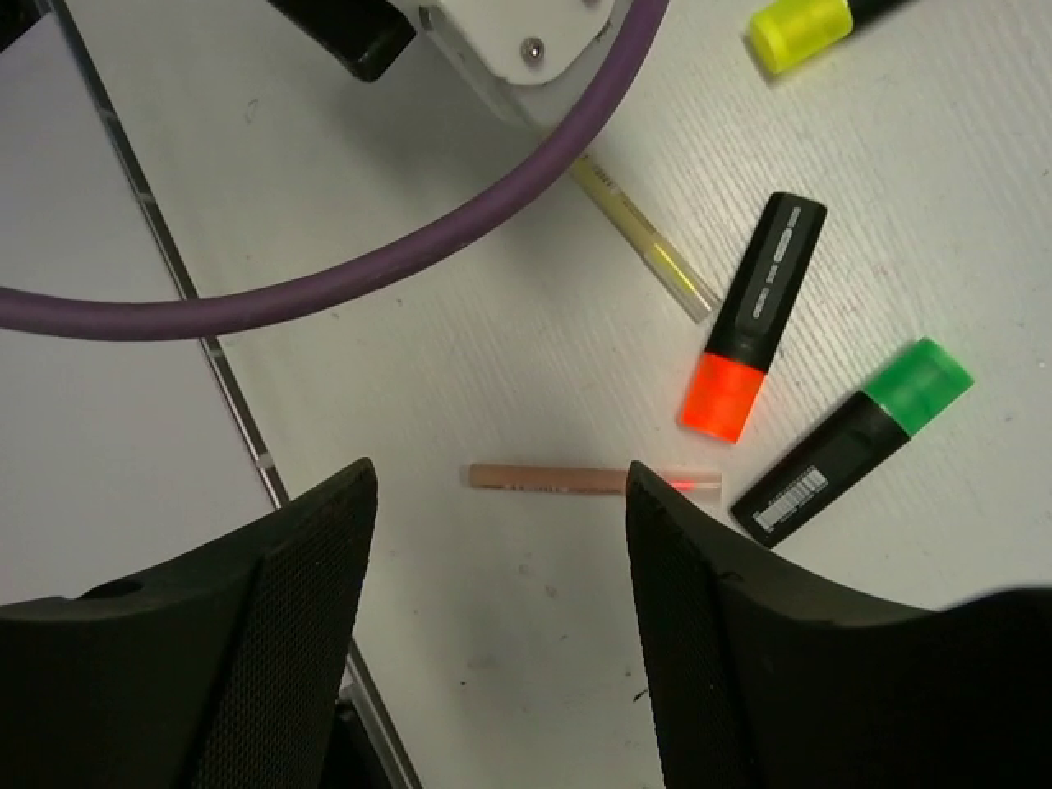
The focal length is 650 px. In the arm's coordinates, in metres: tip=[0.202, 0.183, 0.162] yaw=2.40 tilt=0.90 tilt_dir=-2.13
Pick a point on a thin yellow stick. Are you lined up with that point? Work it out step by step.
Thin yellow stick: pixel (641, 240)
Spot straight below the gripper: (587, 439)
Offset right in the picture ~ 0.024 m
Offset up in the picture ~ 0.087 m
Picture right, in the arm's axes = (cos(yaw), sin(yaw)) = (cos(2.40), sin(2.40)) = (-0.737, 0.675)
Picture up, in the arm's axes = (-sin(yaw), cos(yaw)) = (-0.675, -0.737)
Move = offset right * picture right + offset up * picture up = 0.024 * (-0.737, 0.675) + 0.087 * (-0.675, -0.737) = (-0.076, -0.048) m
Target = tip + move = (0.202, 0.183) + (-0.076, -0.048) = (0.126, 0.135) m
Distance to move = sqrt((-0.076)**2 + (-0.048)**2) = 0.090 m
Lined up (within 0.02 m)? 0.090 >= 0.02, so no
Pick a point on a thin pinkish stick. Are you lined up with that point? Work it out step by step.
Thin pinkish stick: pixel (551, 479)
Spot straight below the gripper: (587, 439)
Offset right in the picture ~ -0.016 m
Offset up in the picture ~ -0.018 m
Picture right, in the arm's axes = (cos(yaw), sin(yaw)) = (cos(2.40), sin(2.40)) = (-0.737, 0.675)
Picture up, in the arm's axes = (-sin(yaw), cos(yaw)) = (-0.675, -0.737)
Move = offset right * picture right + offset up * picture up = -0.016 * (-0.737, 0.675) + (-0.018) * (-0.675, -0.737) = (0.024, 0.002) m
Target = tip + move = (0.202, 0.183) + (0.024, 0.002) = (0.226, 0.185) m
Distance to move = sqrt(0.024**2 + 0.002**2) = 0.024 m
Lined up (within 0.02 m)? 0.024 >= 0.02, so no
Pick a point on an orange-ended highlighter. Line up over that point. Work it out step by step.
Orange-ended highlighter: pixel (752, 313)
Spot straight below the gripper: (587, 439)
Offset right in the picture ~ 0.070 m
Offset up in the picture ~ 0.054 m
Picture right, in the arm's axes = (cos(yaw), sin(yaw)) = (cos(2.40), sin(2.40)) = (-0.737, 0.675)
Picture up, in the arm's axes = (-sin(yaw), cos(yaw)) = (-0.675, -0.737)
Move = offset right * picture right + offset up * picture up = 0.070 * (-0.737, 0.675) + 0.054 * (-0.675, -0.737) = (-0.088, 0.007) m
Target = tip + move = (0.202, 0.183) + (-0.088, 0.007) = (0.114, 0.190) m
Distance to move = sqrt((-0.088)**2 + 0.007**2) = 0.088 m
Lined up before moving (within 0.02 m)? 0.088 >= 0.02, so no
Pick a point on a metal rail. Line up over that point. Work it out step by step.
Metal rail: pixel (165, 265)
Spot straight below the gripper: (587, 439)
Offset right in the picture ~ -0.230 m
Offset up in the picture ~ 0.088 m
Picture right, in the arm's axes = (cos(yaw), sin(yaw)) = (cos(2.40), sin(2.40)) = (-0.737, 0.675)
Picture up, in the arm's axes = (-sin(yaw), cos(yaw)) = (-0.675, -0.737)
Move = offset right * picture right + offset up * picture up = -0.230 * (-0.737, 0.675) + 0.088 * (-0.675, -0.737) = (0.110, -0.220) m
Target = tip + move = (0.202, 0.183) + (0.110, -0.220) = (0.312, -0.037) m
Distance to move = sqrt(0.110**2 + (-0.220)**2) = 0.246 m
Lined up before moving (within 0.02 m)? 0.246 >= 0.02, so no
